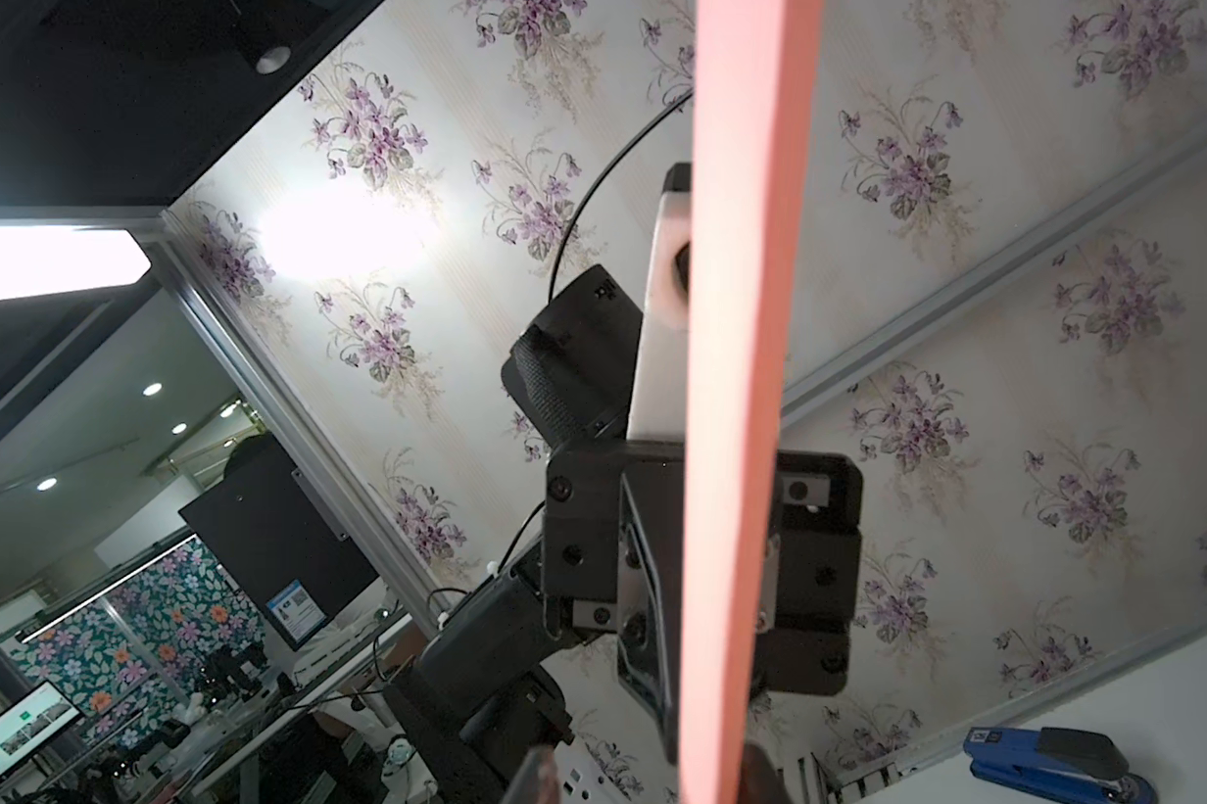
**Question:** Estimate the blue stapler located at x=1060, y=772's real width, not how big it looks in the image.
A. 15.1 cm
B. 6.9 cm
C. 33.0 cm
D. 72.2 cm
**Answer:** B.

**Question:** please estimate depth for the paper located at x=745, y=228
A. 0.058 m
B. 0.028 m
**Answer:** A.

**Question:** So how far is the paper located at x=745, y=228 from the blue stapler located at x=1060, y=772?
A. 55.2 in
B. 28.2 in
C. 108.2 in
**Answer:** B.

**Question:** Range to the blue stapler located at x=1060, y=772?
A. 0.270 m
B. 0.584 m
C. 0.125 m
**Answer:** B.

